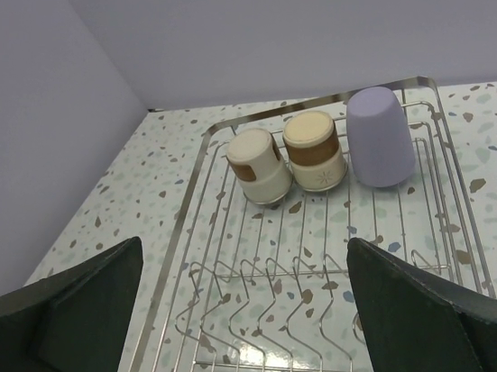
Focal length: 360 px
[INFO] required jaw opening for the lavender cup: 7 centimetres
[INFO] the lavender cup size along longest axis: 12 centimetres
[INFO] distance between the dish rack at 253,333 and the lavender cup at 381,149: 26 centimetres
